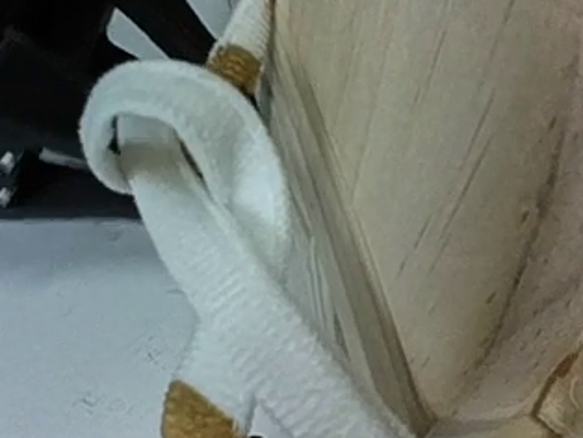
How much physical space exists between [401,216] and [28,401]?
0.167 metres

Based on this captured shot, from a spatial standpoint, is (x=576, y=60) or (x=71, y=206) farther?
(x=71, y=206)

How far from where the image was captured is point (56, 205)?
17.4 cm

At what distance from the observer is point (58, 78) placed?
0.138 meters

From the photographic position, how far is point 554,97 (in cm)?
5.3

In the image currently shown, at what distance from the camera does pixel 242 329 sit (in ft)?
0.264

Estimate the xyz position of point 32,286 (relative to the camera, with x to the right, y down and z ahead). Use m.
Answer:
(-0.095, 0.027, 0.222)

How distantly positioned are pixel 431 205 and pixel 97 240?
0.624 ft

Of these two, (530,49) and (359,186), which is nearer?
(530,49)

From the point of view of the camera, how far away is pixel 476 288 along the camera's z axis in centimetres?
6.4

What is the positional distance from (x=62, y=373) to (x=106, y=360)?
1.6 cm

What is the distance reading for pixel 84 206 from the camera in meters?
0.177

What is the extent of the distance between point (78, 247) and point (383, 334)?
0.180m

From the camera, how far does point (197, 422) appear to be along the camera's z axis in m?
0.080

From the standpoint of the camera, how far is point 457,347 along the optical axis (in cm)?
6.7

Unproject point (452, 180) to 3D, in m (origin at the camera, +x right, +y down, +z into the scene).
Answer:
(0.017, -0.004, 0.066)

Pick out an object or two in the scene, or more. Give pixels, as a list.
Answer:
- cushion tie (233, 310)
